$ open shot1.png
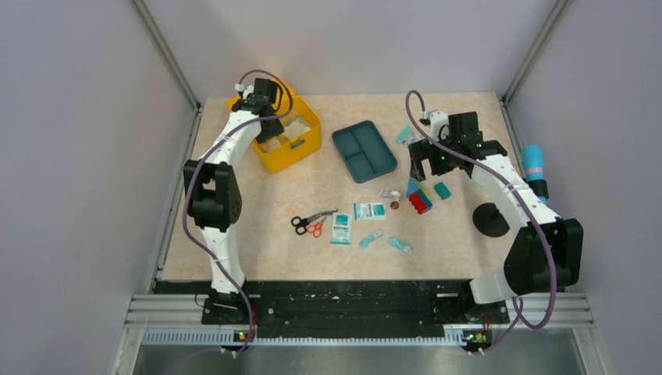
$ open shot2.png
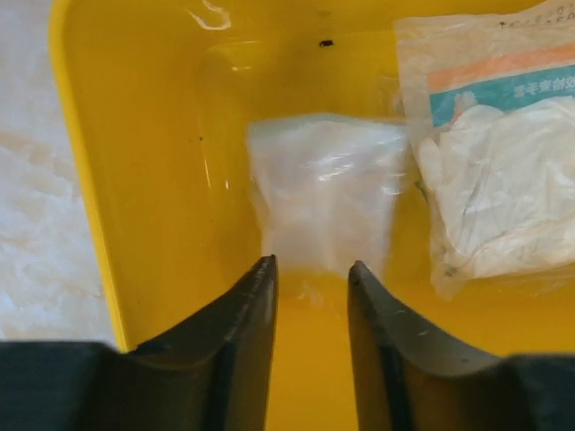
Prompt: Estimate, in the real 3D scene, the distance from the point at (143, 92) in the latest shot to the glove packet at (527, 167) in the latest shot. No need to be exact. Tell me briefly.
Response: Approximately 15 centimetres.

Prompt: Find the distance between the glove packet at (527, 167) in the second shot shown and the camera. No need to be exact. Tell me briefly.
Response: Approximately 17 centimetres.

